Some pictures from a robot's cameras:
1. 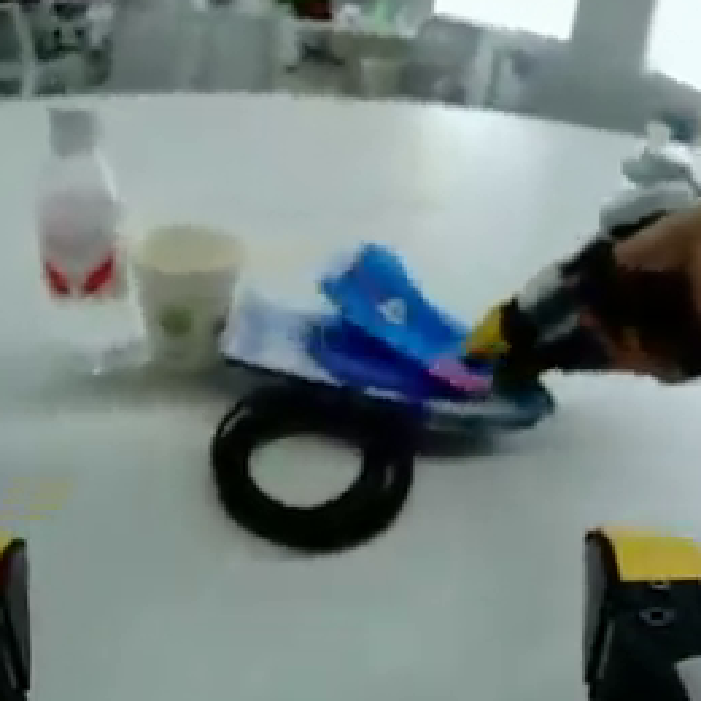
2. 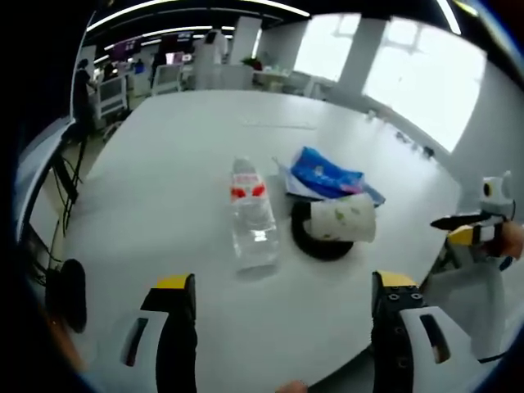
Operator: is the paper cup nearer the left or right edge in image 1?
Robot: Left.
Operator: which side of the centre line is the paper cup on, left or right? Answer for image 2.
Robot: Right.
